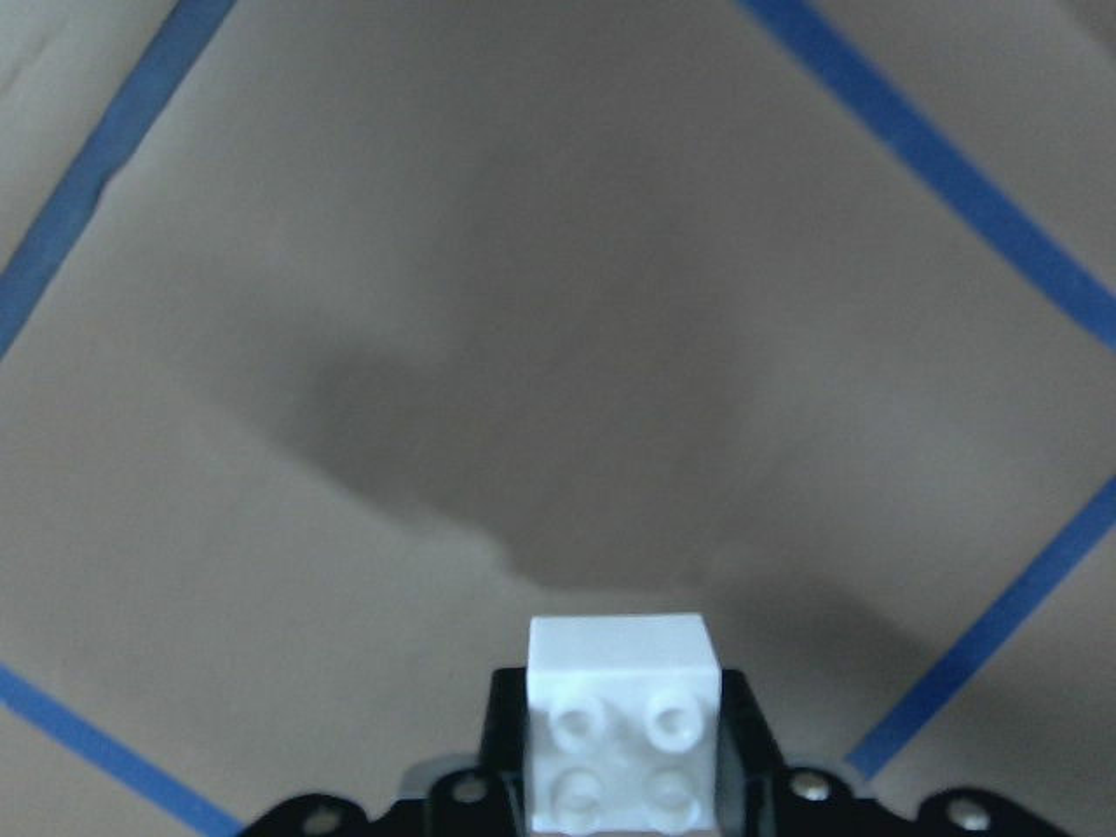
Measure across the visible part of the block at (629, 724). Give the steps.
Actual size ≈ 3.3 cm
Edges: (529, 724), (715, 724)
Size in the image = 715 - 529 = 186 px
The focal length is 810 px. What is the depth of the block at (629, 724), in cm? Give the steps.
Distance from the camera = focal length · actual size / size in the image = 810 · 3.3 / 186 = 14.4 cm
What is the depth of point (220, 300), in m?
0.195
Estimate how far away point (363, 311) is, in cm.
19.5
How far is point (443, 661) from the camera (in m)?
0.215
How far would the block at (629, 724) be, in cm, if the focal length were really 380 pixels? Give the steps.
Distance from the camera = focal length · actual size / size in the image = 380 · 3.3 / 186 = 6.7 cm
